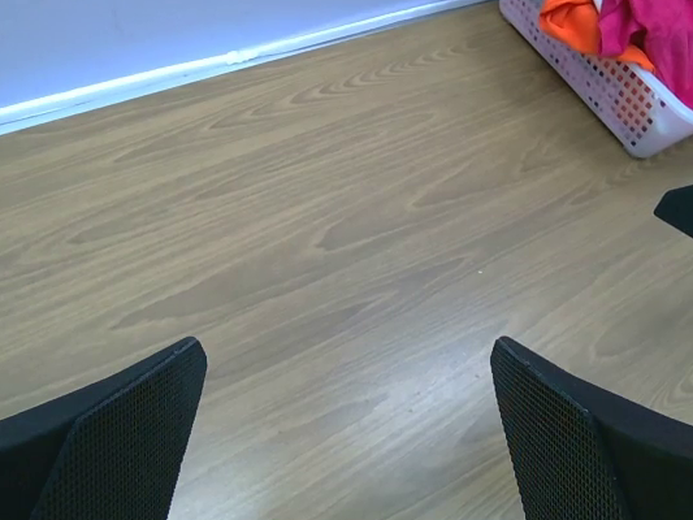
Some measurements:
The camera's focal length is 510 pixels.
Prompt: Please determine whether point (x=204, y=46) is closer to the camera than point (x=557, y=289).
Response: No

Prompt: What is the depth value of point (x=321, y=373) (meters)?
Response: 0.424

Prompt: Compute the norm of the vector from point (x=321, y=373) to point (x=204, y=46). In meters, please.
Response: 0.379

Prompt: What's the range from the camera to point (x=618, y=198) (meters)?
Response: 0.547

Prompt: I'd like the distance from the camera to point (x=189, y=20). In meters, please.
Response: 0.531

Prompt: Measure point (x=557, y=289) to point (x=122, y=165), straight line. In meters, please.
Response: 0.436

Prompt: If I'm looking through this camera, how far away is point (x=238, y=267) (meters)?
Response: 0.462

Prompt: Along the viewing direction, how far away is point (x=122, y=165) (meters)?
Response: 0.500

